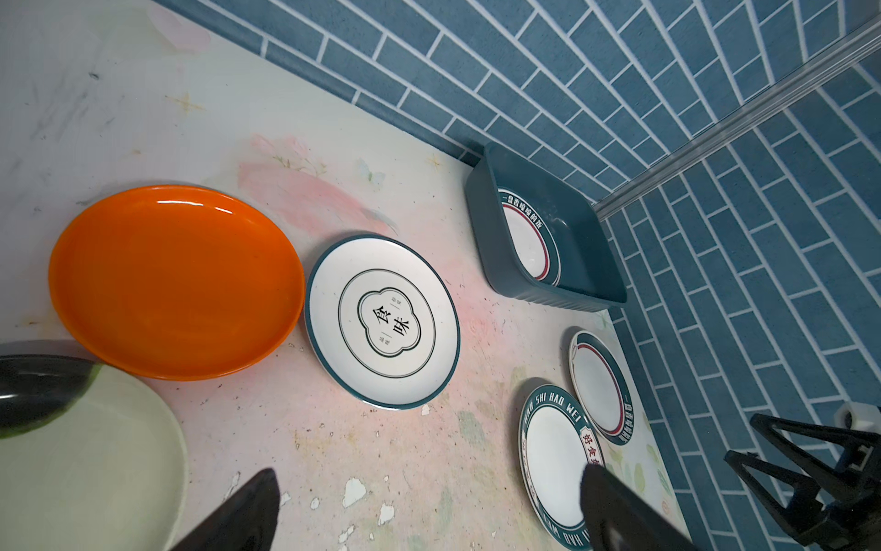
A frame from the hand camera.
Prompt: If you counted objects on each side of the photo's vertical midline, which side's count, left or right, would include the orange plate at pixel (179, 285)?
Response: Left

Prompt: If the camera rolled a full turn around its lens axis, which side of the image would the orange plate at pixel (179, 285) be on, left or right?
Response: Left

